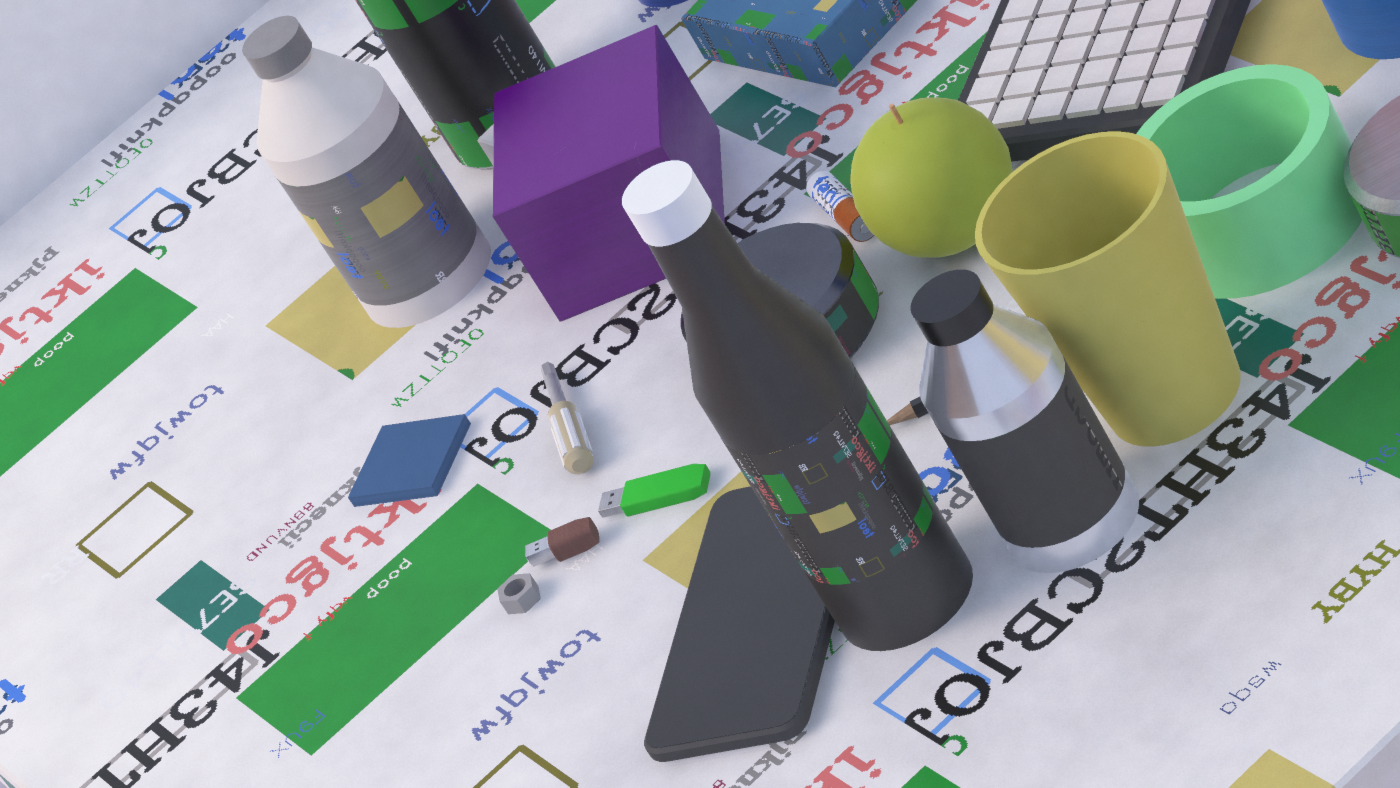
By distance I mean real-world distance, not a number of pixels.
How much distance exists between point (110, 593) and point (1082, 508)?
536 millimetres

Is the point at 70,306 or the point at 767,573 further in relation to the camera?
the point at 70,306

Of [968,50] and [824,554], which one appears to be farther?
[968,50]

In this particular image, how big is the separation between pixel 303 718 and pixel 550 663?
4.89 inches

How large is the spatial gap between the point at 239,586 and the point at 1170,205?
51.6 centimetres

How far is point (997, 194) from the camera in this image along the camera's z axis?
1876 millimetres

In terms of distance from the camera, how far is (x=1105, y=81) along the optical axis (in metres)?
2.069

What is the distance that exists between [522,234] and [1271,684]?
19.99 inches

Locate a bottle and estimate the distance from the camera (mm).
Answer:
(363, 179), 2161 mm

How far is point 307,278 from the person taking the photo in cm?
228.7

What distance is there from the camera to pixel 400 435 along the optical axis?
2.137 meters

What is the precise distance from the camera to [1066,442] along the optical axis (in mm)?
1829

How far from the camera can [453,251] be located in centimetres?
220.0

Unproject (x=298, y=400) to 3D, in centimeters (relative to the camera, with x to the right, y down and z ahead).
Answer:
(-19.2, 0.3, 221.0)

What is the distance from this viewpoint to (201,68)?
2493 mm

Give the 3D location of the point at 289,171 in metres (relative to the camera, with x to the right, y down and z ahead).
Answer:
(-0.192, -0.104, 2.161)

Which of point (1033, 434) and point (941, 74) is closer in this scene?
point (1033, 434)

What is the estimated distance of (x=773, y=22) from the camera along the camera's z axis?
2.210 m
